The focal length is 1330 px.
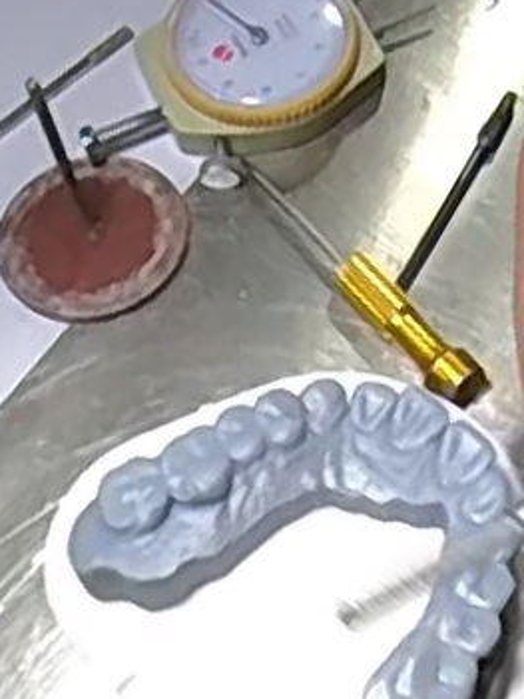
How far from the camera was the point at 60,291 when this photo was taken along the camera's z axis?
9.69 inches

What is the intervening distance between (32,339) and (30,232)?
0.022 meters

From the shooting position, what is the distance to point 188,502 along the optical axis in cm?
20.1

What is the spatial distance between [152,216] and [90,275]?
16 millimetres

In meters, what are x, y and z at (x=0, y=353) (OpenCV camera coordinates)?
(-0.046, 0.000, 0.244)

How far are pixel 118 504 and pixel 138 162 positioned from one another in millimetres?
83

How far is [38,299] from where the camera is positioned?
9.69 inches

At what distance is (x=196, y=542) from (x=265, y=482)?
1.3cm

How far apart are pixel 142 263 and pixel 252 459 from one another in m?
0.058

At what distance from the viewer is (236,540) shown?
0.204 metres

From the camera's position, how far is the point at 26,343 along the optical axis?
0.802 feet

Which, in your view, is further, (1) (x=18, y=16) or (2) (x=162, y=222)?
(1) (x=18, y=16)

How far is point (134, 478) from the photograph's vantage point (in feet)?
0.655

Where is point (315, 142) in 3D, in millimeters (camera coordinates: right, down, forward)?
(10, -40, 256)

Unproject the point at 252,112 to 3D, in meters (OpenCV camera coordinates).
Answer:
(-0.002, -0.045, 0.249)

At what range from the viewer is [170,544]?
0.200 meters

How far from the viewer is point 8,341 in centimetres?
24.5

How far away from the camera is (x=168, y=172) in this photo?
0.847 ft
